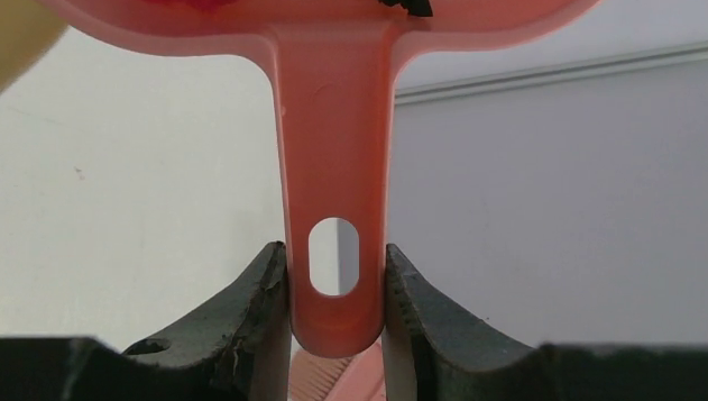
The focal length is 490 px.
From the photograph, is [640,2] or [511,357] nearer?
[511,357]

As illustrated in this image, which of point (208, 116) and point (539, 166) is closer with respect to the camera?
point (208, 116)

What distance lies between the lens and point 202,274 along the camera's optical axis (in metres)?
0.591

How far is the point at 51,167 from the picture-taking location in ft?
1.300

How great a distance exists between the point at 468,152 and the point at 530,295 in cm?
29.3

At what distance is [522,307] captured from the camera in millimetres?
904

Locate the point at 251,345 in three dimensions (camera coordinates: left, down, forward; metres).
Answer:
(0.015, 0.022, 0.075)

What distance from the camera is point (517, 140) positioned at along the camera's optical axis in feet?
3.075

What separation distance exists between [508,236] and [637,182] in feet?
0.791

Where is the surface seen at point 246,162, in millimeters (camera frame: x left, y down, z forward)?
(156, -55, 721)

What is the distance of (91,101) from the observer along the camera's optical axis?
0.440 meters

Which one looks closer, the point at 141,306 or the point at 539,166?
the point at 141,306

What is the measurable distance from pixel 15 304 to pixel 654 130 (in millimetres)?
964

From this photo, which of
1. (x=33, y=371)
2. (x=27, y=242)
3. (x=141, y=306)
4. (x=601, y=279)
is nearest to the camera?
(x=33, y=371)

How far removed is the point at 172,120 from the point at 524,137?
2.154 ft

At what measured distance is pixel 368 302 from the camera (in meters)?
0.126

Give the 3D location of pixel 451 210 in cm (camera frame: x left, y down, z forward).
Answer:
(-19.5, 2.1, 95.8)

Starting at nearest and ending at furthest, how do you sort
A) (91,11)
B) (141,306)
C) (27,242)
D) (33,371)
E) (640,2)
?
(33,371), (91,11), (27,242), (141,306), (640,2)

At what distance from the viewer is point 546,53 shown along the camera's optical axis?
897mm

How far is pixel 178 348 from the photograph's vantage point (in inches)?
2.74

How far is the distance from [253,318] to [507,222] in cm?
89.5

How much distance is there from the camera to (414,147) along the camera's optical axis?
3.255 feet

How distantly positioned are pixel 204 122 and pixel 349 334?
543 millimetres
